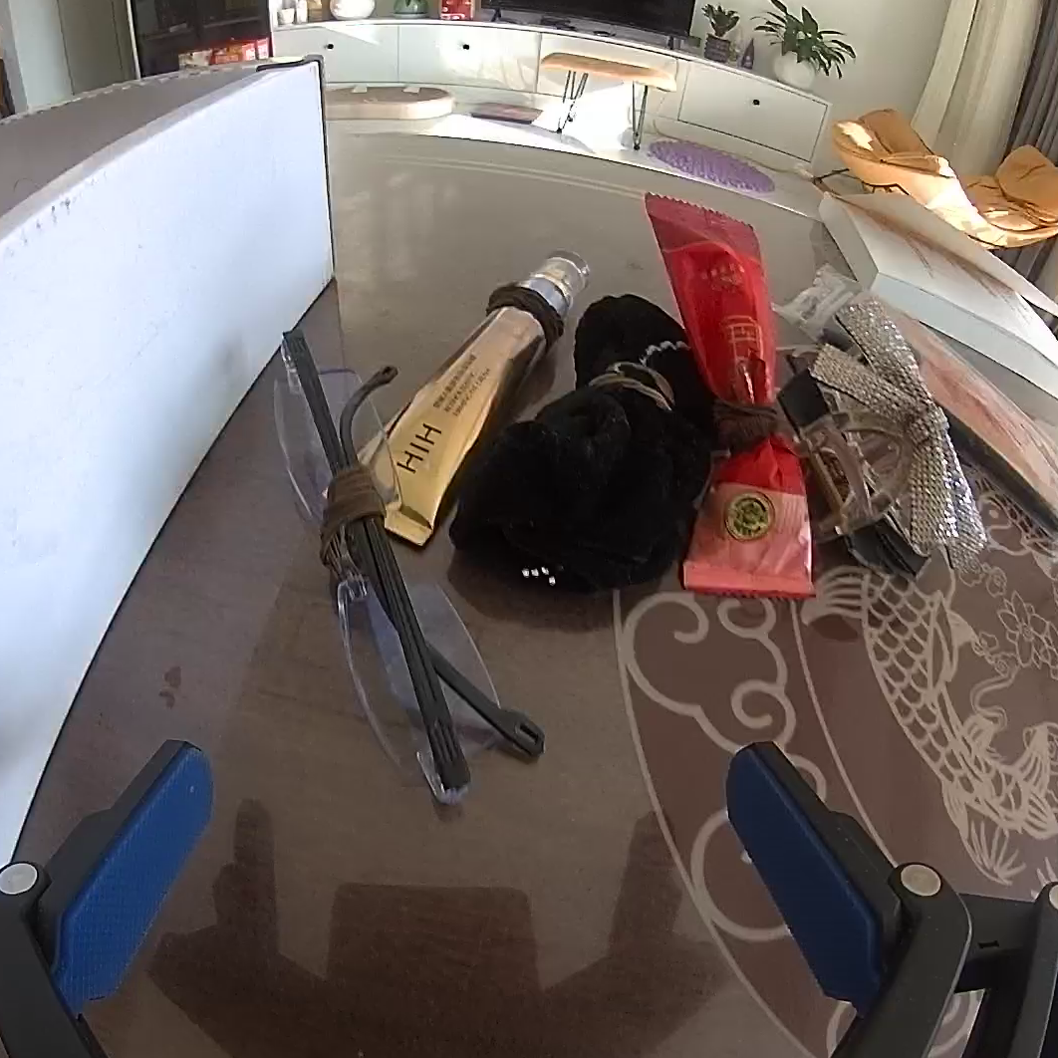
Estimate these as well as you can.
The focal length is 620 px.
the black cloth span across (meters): 0.049
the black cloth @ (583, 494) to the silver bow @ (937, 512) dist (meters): 0.109
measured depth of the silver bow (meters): 0.139
